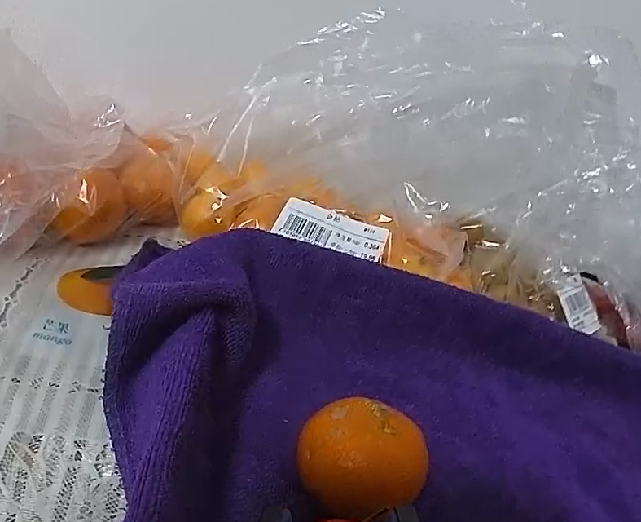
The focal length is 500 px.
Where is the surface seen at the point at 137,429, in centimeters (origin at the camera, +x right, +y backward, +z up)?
(-5.2, -12.7, -4.5)

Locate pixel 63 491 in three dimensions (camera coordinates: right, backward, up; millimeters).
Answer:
(-81, -127, -66)

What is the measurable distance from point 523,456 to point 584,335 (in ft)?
0.28

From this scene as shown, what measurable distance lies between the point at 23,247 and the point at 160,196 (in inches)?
3.55

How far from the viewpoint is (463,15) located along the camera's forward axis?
31.5cm

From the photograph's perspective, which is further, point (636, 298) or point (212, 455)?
point (636, 298)

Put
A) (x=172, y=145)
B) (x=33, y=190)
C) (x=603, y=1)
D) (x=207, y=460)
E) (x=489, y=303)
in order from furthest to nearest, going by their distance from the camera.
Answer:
(x=603, y=1)
(x=172, y=145)
(x=489, y=303)
(x=33, y=190)
(x=207, y=460)

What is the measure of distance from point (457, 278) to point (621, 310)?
11.6cm

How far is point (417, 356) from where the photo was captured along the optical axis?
0.22 meters

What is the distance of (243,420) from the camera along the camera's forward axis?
167 mm

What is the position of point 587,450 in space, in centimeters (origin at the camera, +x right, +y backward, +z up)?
(13.2, -20.8, -8.6)

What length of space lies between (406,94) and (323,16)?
0.08 meters

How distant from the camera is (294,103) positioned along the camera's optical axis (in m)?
0.28

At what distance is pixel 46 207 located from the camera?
20.4 centimetres

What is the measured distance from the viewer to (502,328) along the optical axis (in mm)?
231

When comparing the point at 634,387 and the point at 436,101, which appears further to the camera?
the point at 436,101

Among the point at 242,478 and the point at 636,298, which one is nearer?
the point at 242,478

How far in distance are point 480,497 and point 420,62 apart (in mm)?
245

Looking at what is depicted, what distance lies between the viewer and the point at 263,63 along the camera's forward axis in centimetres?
28.3

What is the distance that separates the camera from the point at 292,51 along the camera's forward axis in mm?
281

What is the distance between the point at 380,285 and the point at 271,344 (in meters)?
0.06

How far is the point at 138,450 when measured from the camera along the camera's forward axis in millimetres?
118

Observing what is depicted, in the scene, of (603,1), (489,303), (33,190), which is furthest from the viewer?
(603,1)
